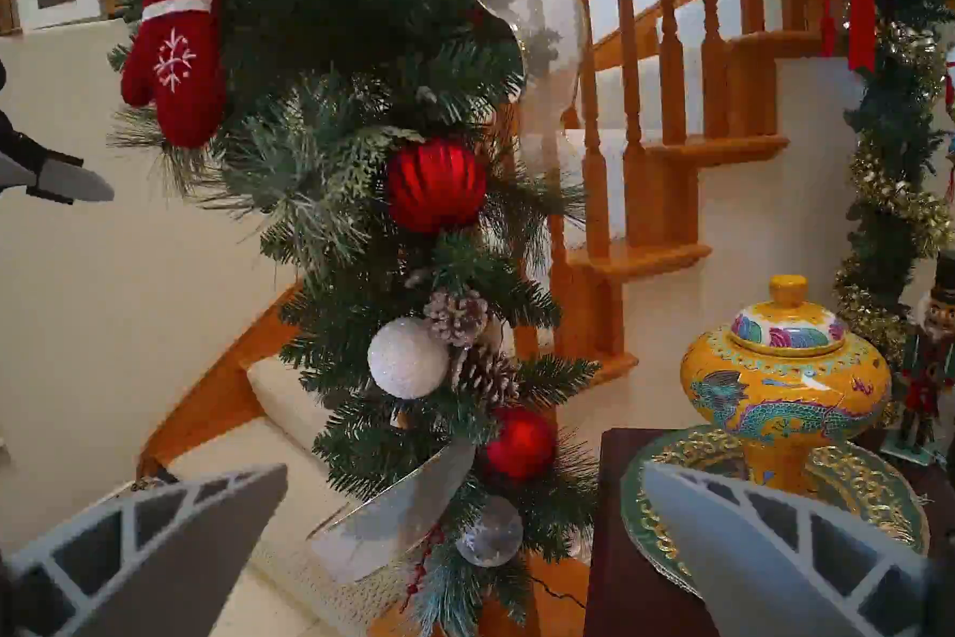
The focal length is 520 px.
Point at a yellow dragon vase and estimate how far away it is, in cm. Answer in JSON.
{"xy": [786, 381], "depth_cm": 32.5}
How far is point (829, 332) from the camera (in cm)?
33.5
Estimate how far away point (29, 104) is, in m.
1.200
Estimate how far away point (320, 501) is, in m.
1.413
